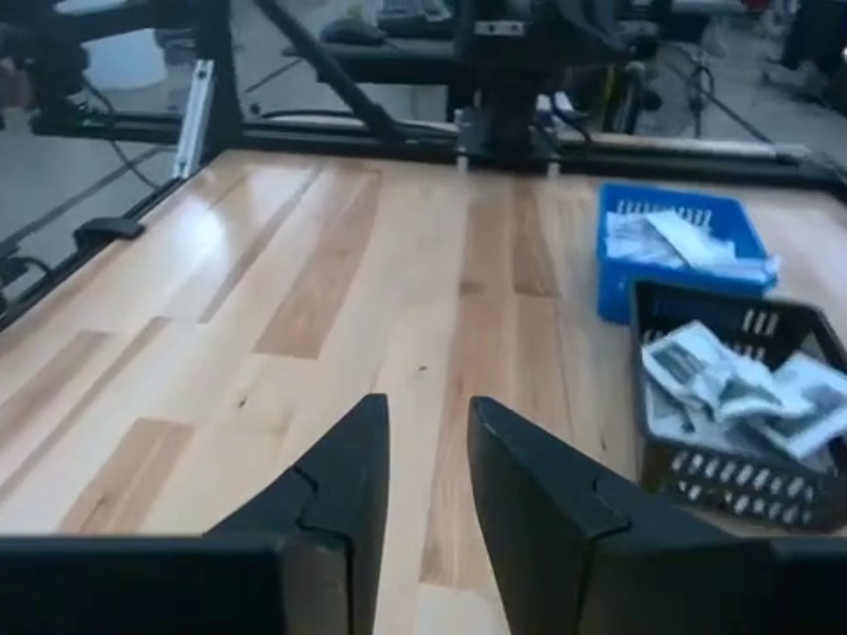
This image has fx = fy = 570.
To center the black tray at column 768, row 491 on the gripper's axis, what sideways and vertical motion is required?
Right by 16.6 cm, down by 10.6 cm

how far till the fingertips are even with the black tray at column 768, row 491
About 11.9 cm

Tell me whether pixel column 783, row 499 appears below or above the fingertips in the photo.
Below

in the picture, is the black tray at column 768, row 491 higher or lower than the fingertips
Lower

